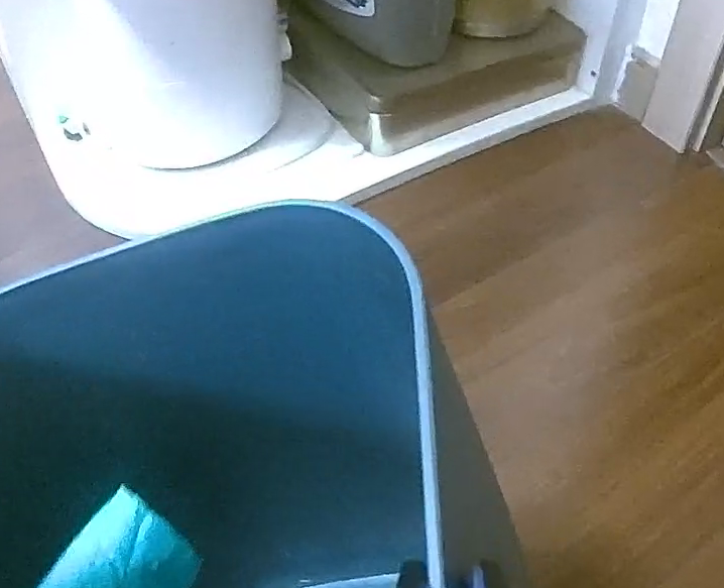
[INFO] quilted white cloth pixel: No quilted white cloth in this image
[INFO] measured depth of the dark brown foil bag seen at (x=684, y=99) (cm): Dark brown foil bag not found
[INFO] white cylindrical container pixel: (x=178, y=18)
